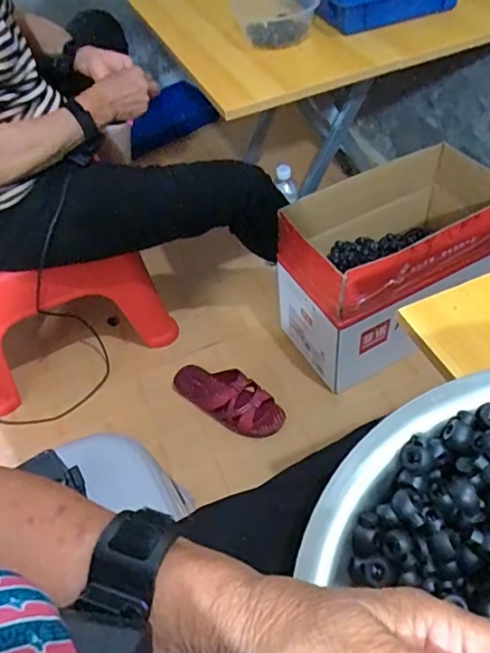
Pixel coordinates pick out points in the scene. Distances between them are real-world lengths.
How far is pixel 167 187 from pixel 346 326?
0.377 m

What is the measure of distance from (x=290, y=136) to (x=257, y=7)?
0.590m

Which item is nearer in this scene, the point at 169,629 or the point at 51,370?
the point at 169,629

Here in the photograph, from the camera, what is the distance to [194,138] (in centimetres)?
176.1

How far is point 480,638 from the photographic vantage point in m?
0.227

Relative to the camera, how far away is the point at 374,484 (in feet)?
1.069

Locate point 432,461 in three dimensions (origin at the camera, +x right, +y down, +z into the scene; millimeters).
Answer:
(112, 80, 317)

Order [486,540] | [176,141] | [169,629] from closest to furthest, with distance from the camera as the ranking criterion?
[169,629] → [486,540] → [176,141]

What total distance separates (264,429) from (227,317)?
302 mm

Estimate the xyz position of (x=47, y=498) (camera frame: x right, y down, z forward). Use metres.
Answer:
(-0.106, 0.092, 0.285)

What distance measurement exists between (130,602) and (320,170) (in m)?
1.069

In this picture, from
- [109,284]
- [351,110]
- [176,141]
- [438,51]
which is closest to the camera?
[438,51]

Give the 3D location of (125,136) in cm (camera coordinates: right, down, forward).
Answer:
(-29.3, -46.5, 127.4)

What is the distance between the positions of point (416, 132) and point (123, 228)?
87.0 centimetres

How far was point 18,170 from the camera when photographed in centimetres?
75.2

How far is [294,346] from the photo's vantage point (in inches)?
43.38

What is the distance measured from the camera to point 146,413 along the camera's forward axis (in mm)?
1027

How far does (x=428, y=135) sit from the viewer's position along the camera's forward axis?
4.289 feet

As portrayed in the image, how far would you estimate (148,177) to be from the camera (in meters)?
0.863

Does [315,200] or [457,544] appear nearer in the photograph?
[457,544]

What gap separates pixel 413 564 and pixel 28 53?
91.8 cm

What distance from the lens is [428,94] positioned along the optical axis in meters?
1.241

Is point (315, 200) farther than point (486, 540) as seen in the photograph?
Yes
